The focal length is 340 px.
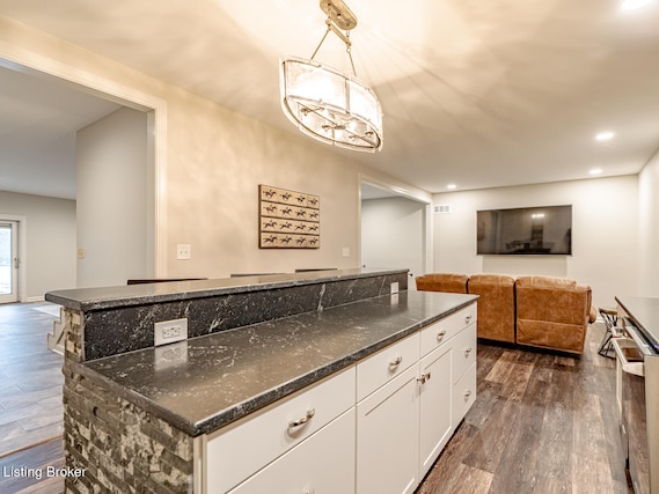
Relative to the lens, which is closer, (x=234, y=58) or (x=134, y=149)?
(x=234, y=58)

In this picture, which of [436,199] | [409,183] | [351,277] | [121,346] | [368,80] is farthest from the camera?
[436,199]

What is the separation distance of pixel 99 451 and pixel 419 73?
2.70 metres

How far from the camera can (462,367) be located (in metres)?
2.22

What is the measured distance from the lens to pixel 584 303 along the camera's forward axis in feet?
11.6

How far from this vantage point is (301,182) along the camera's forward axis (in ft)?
12.8

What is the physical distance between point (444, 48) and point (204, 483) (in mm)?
2451

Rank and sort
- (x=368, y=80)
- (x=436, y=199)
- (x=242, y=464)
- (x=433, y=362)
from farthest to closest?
(x=436, y=199), (x=368, y=80), (x=433, y=362), (x=242, y=464)

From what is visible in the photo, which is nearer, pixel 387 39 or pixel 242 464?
pixel 242 464

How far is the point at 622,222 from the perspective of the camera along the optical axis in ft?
19.0

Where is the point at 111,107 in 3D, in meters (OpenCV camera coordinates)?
(-2.02, -1.30, 3.13)

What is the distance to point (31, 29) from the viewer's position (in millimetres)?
1934

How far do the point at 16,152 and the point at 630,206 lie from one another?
929 centimetres

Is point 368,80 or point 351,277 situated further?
point 368,80

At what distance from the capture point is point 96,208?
11.3 ft

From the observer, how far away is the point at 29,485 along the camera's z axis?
1765 millimetres

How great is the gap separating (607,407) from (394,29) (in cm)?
310

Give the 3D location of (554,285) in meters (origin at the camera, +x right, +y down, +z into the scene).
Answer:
(2.42, 0.41, 3.68)

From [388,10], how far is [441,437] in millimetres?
2357

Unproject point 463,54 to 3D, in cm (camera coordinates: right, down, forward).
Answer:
(87, -124, 220)

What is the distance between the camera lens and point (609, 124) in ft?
11.1

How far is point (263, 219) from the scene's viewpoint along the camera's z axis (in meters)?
3.42

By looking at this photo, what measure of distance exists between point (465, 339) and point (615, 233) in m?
5.45
